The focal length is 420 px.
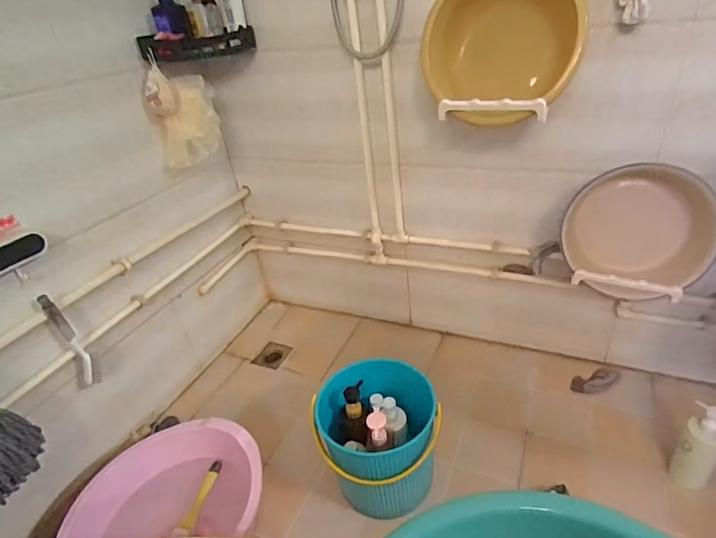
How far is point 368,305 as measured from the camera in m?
1.50

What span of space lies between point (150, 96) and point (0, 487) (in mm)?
878

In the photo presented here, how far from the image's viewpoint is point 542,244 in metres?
1.08

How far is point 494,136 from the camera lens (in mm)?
996

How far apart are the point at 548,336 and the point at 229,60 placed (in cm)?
119.3

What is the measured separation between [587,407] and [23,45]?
152.4 centimetres

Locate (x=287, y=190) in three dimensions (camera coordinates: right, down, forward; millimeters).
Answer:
(-222, -253, 1368)

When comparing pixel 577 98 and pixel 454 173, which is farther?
pixel 454 173

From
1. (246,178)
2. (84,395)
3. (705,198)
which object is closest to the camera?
(705,198)

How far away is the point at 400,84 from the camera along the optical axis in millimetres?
1032

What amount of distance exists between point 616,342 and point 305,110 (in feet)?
3.59

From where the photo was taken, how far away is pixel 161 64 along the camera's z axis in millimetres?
1074

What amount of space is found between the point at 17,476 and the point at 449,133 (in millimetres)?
1158

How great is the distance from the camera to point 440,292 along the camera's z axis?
52.88 inches

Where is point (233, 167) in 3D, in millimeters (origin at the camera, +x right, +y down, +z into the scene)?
(-409, -336, 1424)

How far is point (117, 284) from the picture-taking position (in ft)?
3.59

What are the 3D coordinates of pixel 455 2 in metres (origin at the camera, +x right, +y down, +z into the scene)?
(0.199, -0.538, 0.843)

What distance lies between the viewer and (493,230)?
44.71 inches

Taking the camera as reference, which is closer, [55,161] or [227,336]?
[55,161]

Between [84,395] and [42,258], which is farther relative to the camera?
[84,395]

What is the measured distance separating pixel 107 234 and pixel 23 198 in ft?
0.61

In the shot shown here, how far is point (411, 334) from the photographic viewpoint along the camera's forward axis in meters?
1.45

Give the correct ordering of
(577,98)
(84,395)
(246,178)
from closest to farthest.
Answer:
(577,98) < (84,395) < (246,178)
